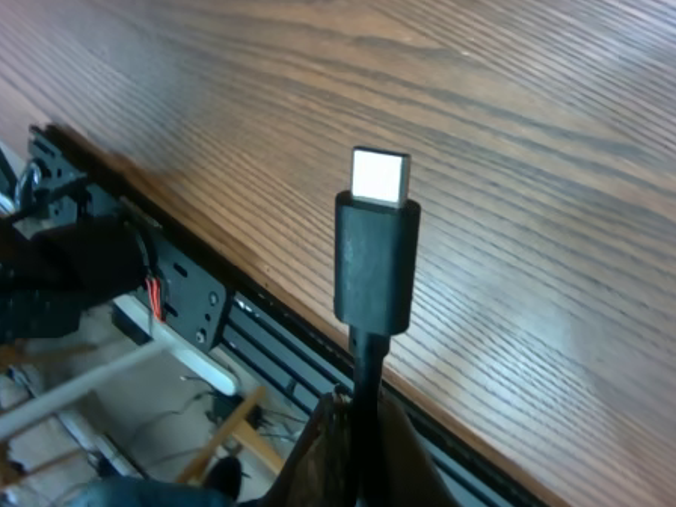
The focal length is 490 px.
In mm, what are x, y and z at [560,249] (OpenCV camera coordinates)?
(116, -2, 245)

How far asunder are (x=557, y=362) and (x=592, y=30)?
170 millimetres

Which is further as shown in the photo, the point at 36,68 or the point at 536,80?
the point at 36,68

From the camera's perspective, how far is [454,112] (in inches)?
10.01

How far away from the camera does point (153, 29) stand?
1.165ft

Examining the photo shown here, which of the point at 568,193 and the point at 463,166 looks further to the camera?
the point at 463,166

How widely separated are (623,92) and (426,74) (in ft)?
0.319

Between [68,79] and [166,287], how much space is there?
202 mm

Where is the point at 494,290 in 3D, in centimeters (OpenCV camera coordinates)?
(8.9, 2.1, 27.2)

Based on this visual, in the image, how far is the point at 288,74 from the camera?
0.303 m

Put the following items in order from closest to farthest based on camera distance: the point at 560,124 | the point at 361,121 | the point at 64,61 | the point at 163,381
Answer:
1. the point at 560,124
2. the point at 361,121
3. the point at 64,61
4. the point at 163,381

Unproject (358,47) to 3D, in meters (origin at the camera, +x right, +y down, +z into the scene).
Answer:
(0.012, -0.116, 0.274)

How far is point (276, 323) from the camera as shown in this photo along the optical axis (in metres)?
0.347

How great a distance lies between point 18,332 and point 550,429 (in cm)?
30.9

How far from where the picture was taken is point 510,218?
0.255 metres

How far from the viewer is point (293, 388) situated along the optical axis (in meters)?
0.360

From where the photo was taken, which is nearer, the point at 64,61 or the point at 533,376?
the point at 533,376

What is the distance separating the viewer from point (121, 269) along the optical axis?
14.13 inches

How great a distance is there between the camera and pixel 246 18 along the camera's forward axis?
0.309 metres

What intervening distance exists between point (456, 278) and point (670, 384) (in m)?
0.121

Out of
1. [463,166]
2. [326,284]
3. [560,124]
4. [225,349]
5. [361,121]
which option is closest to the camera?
[560,124]

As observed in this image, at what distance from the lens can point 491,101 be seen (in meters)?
0.243
